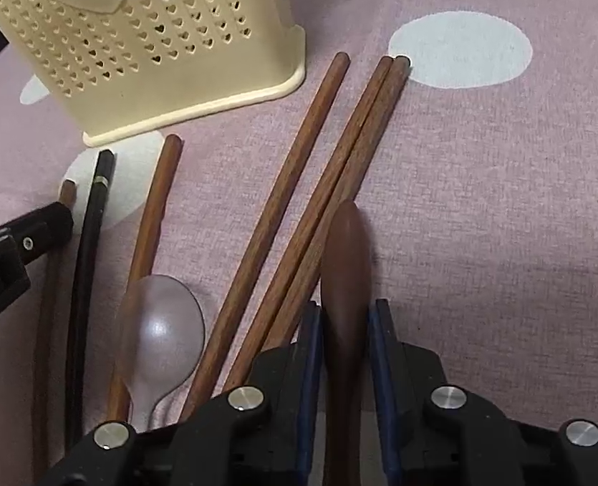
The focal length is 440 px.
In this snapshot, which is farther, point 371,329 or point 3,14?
point 3,14

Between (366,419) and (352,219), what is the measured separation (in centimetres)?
6.3

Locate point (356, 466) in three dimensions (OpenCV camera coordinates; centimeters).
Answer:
(1.4, 6.0, 10.6)

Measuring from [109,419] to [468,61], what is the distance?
209 millimetres

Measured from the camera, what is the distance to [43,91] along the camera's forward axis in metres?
0.30

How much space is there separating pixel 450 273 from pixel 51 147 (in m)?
0.24

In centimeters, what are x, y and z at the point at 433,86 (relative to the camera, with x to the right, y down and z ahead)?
(5.8, -6.8, 17.7)

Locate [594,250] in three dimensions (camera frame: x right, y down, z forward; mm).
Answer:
(95, 4, 119)

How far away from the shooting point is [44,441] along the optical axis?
14.0 cm

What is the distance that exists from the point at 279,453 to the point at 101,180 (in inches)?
6.80

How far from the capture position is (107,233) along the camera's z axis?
0.19m

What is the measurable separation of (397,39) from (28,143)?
249 mm

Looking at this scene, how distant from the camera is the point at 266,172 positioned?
17.8 centimetres

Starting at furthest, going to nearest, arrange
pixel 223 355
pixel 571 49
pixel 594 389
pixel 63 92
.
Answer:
1. pixel 63 92
2. pixel 571 49
3. pixel 223 355
4. pixel 594 389

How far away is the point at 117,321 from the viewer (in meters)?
0.15

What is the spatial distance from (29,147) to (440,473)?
0.30 m

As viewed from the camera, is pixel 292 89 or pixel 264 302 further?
pixel 292 89

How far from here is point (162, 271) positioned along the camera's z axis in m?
0.17

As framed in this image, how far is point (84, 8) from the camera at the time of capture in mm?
153

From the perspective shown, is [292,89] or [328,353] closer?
[328,353]

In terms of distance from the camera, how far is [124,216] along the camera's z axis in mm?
188

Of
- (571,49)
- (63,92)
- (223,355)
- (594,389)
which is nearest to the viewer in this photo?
(594,389)

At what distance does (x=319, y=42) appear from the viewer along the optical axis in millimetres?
217
